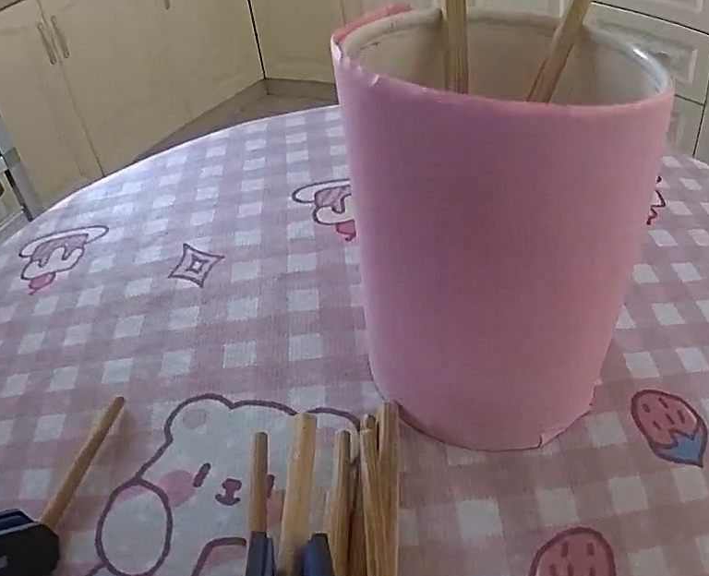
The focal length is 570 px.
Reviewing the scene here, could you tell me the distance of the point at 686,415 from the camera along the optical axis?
0.169 meters

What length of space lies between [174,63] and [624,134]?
1947 mm

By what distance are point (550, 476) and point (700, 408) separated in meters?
0.067

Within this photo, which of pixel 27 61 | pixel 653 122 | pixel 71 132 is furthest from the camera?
pixel 71 132

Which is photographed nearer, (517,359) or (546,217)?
(546,217)

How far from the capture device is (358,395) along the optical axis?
0.185 metres

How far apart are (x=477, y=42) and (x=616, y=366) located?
11.7 cm

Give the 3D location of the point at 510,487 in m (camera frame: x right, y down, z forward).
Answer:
(0.047, 0.056, 0.155)

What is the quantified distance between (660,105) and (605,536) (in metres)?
0.114

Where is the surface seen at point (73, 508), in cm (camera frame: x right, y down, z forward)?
(-9.0, 6.8, 15.7)

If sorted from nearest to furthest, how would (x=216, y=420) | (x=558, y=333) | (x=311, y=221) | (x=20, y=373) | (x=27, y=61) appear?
(x=558, y=333), (x=216, y=420), (x=20, y=373), (x=311, y=221), (x=27, y=61)

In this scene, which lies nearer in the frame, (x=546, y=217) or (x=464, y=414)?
(x=546, y=217)

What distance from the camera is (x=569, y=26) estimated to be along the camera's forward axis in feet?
0.458

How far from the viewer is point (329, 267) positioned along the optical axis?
0.774 ft

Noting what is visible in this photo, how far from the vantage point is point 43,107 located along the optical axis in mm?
1390

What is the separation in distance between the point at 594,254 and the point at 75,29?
170.3 centimetres

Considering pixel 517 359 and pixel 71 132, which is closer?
pixel 517 359

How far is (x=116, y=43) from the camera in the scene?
5.064 feet

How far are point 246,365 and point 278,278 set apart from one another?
48mm

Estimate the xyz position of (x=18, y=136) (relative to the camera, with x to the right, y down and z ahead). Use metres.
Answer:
(-0.890, -0.464, 1.341)

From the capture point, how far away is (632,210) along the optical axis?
0.117m

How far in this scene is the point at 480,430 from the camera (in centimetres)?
16.1

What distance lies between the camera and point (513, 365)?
14.2 cm
